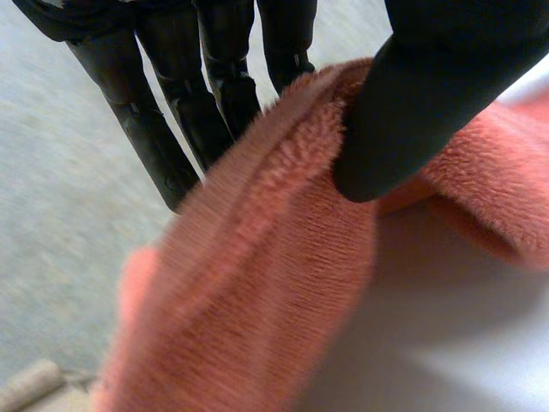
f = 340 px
distance camera the spot at pixel [39, 326]
[a] 93 cm
[b] 29 cm
[c] 52 cm
c
Which is the far one, the spot at pixel [268, 84] or the spot at pixel [50, 67]?
[a] the spot at pixel [50, 67]
[b] the spot at pixel [268, 84]
b
Estimate how far from the lens the spot at pixel [121, 268] is.
[a] 57 cm
[b] 88 cm
a
distance from camera to the spot at pixel [15, 304]?
[a] 75 cm
[b] 35 cm
[c] 51 cm
[d] 24 cm
c
Give the depth of the spot at pixel [27, 65] relative to the camera.
[a] 27 cm
[b] 7 cm
[c] 54 cm
[d] 14 cm
c
depth of the spot at pixel [100, 199]
[a] 31 cm
[b] 57 cm
b
Distance from the spot at pixel [268, 84] to the spot at pixel [100, 199]?
[a] 40 cm
[b] 13 cm
[c] 22 cm
a
